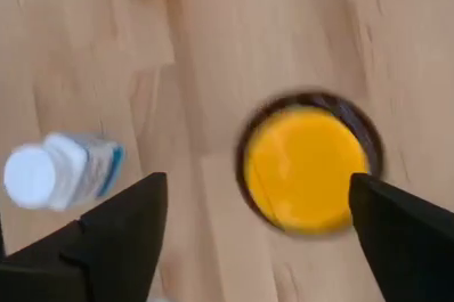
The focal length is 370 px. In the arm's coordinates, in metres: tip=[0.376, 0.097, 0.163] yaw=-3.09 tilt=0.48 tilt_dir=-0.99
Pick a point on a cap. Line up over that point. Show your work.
Cap: pixel (305, 169)
Where the gripper would land: (276, 177)
Offset right in the image: about 0.010 m
Offset up in the image: about 0.003 m
Image right, in the arm's axes = (cos(yaw), sin(yaw)) = (cos(-3.09), sin(-3.09)) = (-0.999, -0.052)
Image up, in the arm's axes = (-sin(yaw), cos(yaw)) = (0.052, -0.999)
Move = offset right * image right + offset up * image up = 0.010 * (-0.999, -0.052) + 0.003 * (0.052, -0.999) = (-0.010, -0.004) m
Goal = tip + move = (0.376, 0.097) + (-0.010, -0.004) = (0.366, 0.093) m
Distance to move = sqrt((-0.010)^2 + (-0.004)^2) = 0.011 m
Already lined up (within 0.02 m)? 0.011 < 0.02, so yes
